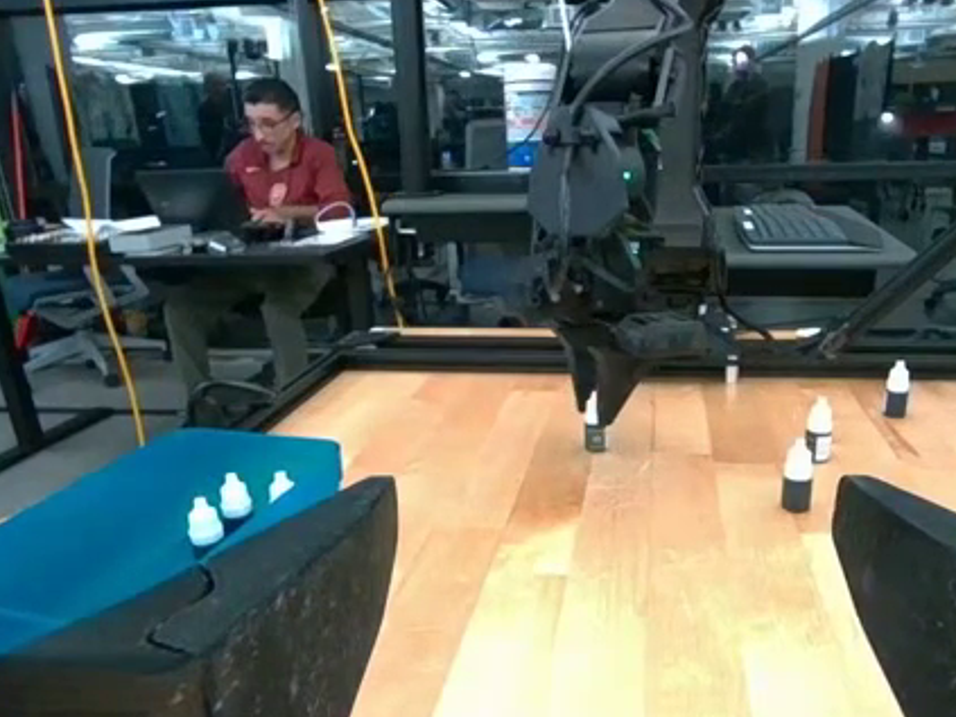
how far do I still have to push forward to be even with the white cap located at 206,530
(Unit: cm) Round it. 26 centimeters more.
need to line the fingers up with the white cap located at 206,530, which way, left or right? Left, that's it.
